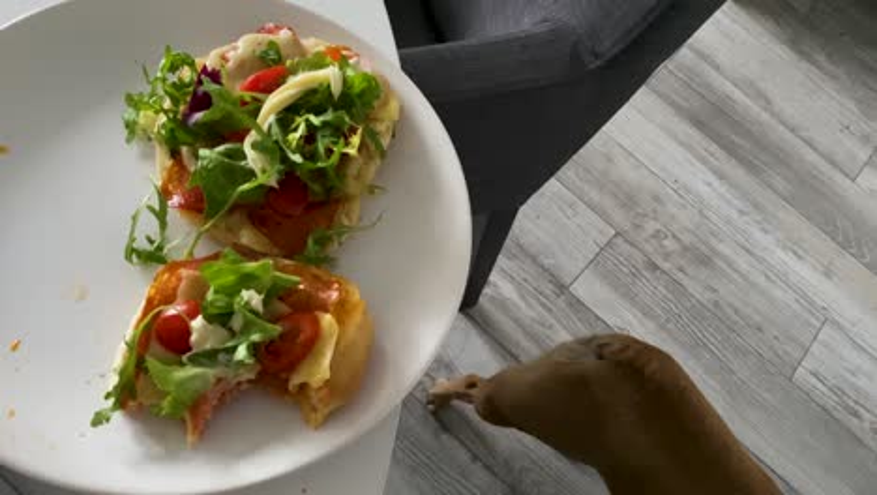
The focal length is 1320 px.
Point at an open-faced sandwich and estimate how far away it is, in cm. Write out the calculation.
Location: (242, 340)
Edge pixels: (118, 359), (370, 321)
Span in the image = √((370 - 118)² + (359 - 321)²) = 255 px
Real span ≈ 12.1 cm
Distance from the camera = focal length × real span / span in the image = 1320 × 12.1 / 255 = 62.6 cm
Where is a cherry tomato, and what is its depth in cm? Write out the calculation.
Location: (291, 344)
Edge pixels: (265, 372), (315, 314)
Span in the image = √((315 - 265)² + (372 - 314)²) = 77 px
Real span ≈ 3.7 cm
Distance from the camera = focal length × real span / span in the image = 1320 × 3.7 / 77 = 63.4 cm
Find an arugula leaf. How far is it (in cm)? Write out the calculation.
Location: (126, 374)
Edge pixels: (102, 424), (160, 306)
Span in the image = √((160 - 102)² + (424 - 306)²) = 131 px
Real span ≈ 6.1 cm
Distance from the camera = focal length × real span / span in the image = 1320 × 6.1 / 131 = 61.5 cm
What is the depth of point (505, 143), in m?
0.874
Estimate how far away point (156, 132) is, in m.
0.692
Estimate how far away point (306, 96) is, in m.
0.701
